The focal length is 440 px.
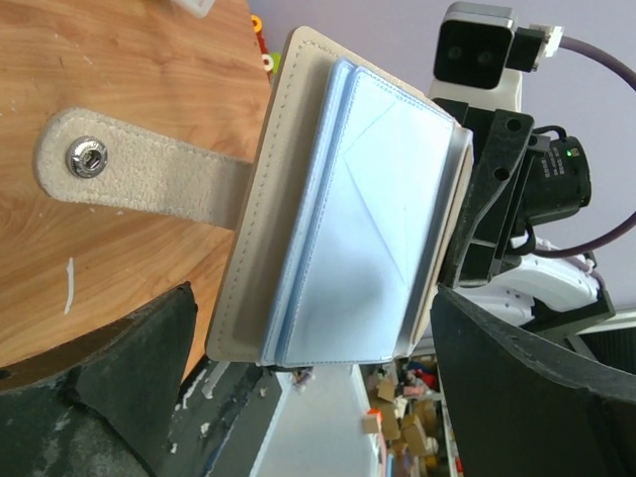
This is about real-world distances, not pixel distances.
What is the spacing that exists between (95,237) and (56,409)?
236mm

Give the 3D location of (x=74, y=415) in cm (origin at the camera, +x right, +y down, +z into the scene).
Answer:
(-4.2, 3.0, 7.3)

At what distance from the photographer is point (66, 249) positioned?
10.04 inches

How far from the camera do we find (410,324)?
0.170 meters

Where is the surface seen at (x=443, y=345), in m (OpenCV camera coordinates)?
(0.038, 0.033, 0.134)

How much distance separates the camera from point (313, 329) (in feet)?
0.450

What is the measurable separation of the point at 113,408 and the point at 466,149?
0.145m

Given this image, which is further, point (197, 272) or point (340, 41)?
point (340, 41)

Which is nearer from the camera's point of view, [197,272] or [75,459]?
[75,459]

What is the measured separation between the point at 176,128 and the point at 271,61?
0.388 meters

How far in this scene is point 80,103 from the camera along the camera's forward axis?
0.952 ft

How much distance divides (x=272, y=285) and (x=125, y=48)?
314 mm

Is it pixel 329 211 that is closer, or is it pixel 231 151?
pixel 329 211

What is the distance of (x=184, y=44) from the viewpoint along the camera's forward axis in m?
0.457

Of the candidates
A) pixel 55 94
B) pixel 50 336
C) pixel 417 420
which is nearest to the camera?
pixel 50 336

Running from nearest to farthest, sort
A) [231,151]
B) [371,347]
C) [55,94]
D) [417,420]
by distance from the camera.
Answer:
1. [371,347]
2. [55,94]
3. [231,151]
4. [417,420]

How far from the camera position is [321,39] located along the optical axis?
0.121m

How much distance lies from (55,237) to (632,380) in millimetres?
271

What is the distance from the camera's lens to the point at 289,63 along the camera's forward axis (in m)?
0.119

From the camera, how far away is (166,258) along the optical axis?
34.9 centimetres

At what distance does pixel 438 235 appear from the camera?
16.9cm

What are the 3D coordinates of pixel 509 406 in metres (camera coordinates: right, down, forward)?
(0.040, 0.035, 0.090)

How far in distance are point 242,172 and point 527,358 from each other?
0.083m
